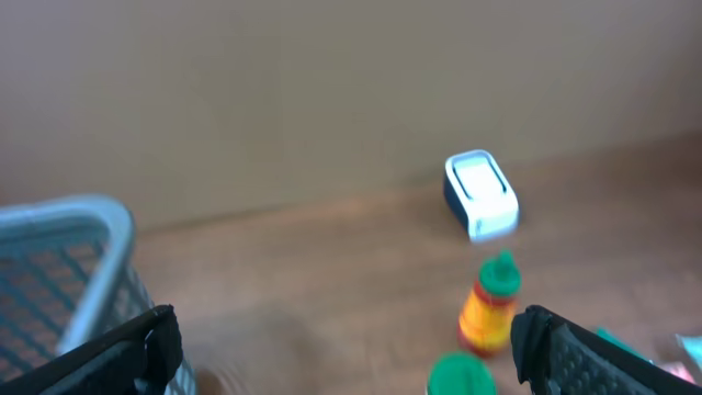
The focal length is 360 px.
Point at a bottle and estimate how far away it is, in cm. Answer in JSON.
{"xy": [488, 312], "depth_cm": 38.1}
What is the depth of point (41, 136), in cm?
51.6
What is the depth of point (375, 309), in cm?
51.6
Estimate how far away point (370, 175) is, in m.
0.670
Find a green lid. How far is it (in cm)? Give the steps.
Pixel: (459, 377)
Edges: (431, 373), (489, 373)
Apparent size = 489 - 431 = 58 px
Actual size ≈ 5.8 cm
Distance from the camera = focal length * actual size / apparent size = 360 * 5.8 / 58 = 36.0 cm
